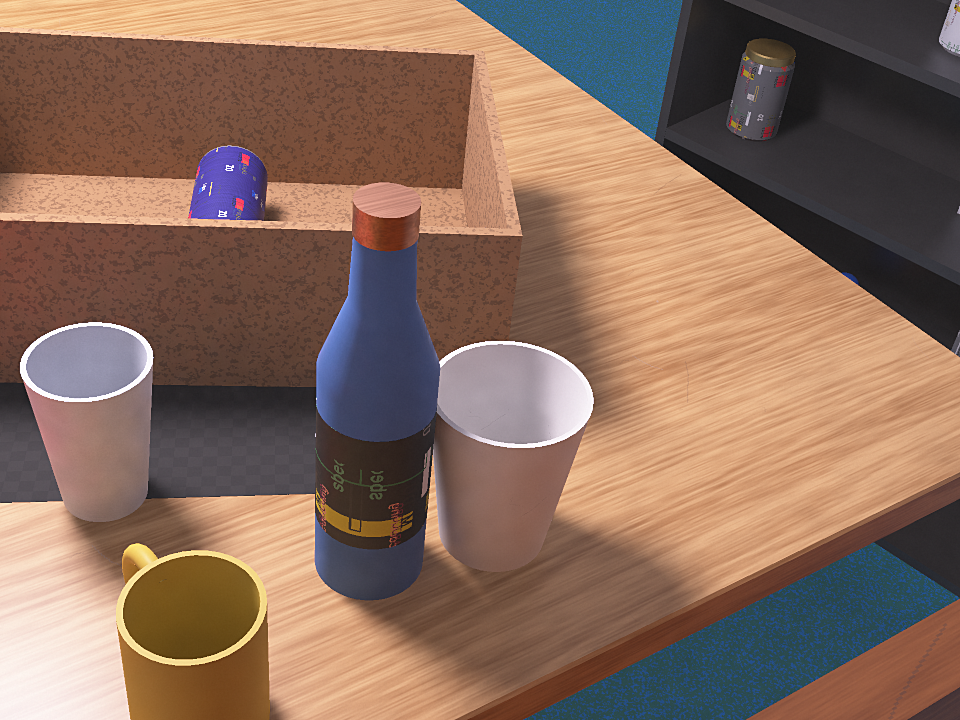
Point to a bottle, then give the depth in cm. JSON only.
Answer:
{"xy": [376, 408], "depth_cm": 56.8}

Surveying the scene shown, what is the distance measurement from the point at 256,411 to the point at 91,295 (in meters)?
0.122

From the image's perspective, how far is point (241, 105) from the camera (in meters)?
0.932

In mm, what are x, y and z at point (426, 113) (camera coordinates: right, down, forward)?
(-42, -192, 949)

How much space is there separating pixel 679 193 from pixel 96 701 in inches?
25.28

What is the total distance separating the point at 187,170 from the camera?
96.2cm

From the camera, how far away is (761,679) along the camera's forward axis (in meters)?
1.758

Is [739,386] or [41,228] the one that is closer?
[41,228]

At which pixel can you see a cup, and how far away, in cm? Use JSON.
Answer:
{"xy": [500, 478], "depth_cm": 61.9}

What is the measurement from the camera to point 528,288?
2.943 feet

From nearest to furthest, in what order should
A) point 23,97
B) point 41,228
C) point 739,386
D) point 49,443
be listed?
point 49,443, point 41,228, point 739,386, point 23,97

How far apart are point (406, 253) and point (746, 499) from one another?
0.311m

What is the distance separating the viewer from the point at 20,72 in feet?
2.953

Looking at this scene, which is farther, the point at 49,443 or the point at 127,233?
the point at 127,233

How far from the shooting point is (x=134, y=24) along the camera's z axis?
119.1 cm

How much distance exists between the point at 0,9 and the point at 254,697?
2.910 feet

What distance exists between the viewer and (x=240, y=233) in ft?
2.328

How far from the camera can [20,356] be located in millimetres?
751

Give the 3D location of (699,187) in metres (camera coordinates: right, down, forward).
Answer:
(0.188, -0.147, 1.039)
